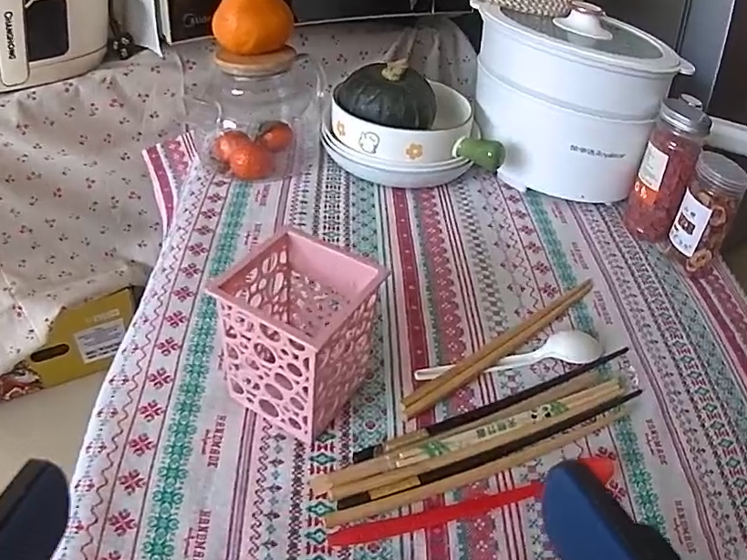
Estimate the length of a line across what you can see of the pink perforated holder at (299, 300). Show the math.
Physical size ≈ 11.5 cm
Edges: (254, 410), (322, 242)
Apparent size = √((322 − 254)² + (410 − 242)²) = 181 px
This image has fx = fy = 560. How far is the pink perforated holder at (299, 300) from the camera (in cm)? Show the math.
Distance = focal length × physical size ÷ apparent size = 560 × 11.5 ÷ 181 = 35.6 cm
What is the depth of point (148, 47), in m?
0.630
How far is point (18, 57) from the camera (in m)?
0.495
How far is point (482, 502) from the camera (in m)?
0.306
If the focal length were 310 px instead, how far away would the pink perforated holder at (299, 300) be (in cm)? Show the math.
Distance = focal length × physical size ÷ apparent size = 310 × 11.5 ÷ 181 = 19.7 cm
